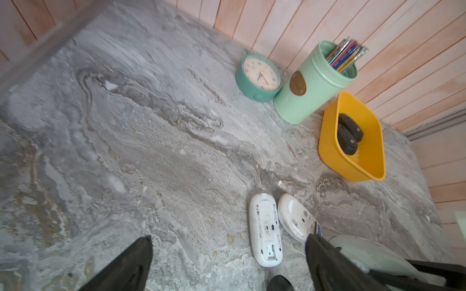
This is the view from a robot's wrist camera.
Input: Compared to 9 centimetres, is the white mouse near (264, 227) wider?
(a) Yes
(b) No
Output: b
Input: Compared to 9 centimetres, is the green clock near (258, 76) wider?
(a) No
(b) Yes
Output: b
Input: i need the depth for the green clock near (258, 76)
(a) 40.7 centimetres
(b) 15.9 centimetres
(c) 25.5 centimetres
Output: a
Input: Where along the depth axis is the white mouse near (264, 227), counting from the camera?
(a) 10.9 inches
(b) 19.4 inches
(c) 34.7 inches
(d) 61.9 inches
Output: a
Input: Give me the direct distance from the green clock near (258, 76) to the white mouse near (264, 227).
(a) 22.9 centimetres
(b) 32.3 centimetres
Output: b
